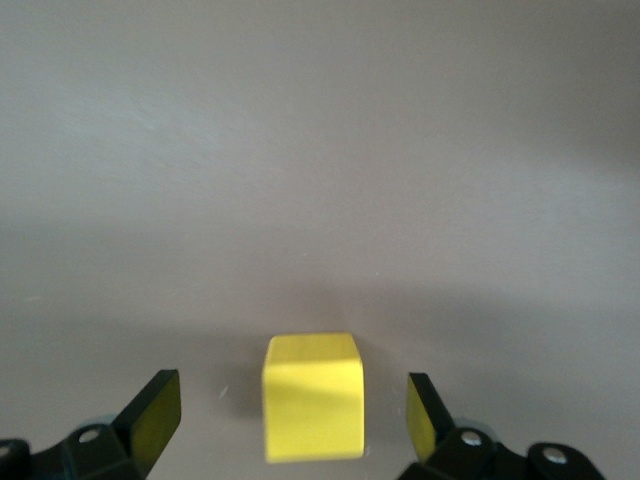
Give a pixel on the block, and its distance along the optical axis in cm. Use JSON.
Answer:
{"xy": [312, 395], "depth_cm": 19.2}

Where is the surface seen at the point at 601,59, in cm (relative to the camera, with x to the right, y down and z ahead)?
(16.7, -10.9, 23.0)

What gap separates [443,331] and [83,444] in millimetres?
195

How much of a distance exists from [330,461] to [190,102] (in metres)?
0.239

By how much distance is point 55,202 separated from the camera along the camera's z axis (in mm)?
234

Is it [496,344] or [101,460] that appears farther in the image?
[496,344]

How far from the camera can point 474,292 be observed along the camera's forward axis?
0.237 m

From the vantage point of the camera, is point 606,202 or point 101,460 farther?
point 606,202

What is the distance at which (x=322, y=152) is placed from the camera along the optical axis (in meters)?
0.233

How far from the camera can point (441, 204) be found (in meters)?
0.235

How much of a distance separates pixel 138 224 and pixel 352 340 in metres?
0.147

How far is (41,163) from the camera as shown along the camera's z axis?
9.16 inches

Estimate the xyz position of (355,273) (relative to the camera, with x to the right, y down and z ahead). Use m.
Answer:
(0.020, 0.020, 0.237)

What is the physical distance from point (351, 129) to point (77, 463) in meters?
0.199

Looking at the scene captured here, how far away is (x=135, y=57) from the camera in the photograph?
22.9cm

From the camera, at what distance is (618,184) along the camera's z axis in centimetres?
23.4

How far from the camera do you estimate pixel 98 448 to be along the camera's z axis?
0.101m
